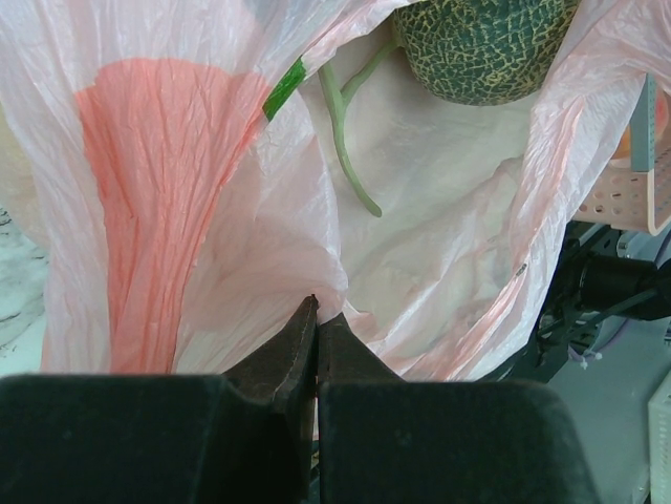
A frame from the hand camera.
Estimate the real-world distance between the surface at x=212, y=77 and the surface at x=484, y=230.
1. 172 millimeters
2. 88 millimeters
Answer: 1
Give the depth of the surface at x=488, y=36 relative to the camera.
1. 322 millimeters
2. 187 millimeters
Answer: 2
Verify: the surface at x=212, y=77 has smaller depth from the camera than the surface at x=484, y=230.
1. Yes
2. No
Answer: 1
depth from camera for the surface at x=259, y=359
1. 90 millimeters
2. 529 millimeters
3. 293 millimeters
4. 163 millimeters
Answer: 1
